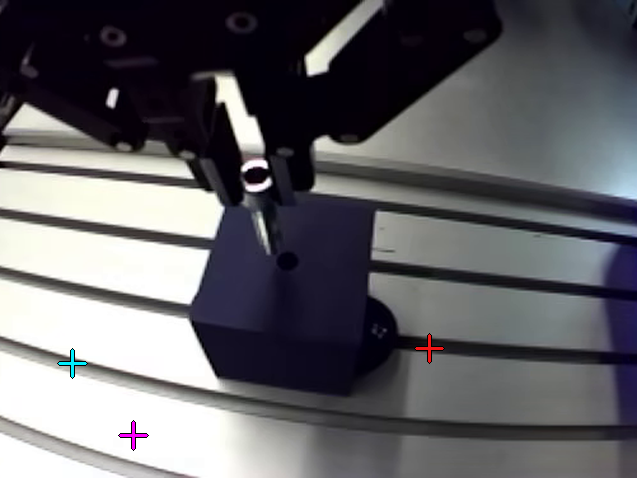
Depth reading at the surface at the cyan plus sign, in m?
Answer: 0.265
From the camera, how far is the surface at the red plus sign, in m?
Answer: 0.278
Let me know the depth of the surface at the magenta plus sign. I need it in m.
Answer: 0.236
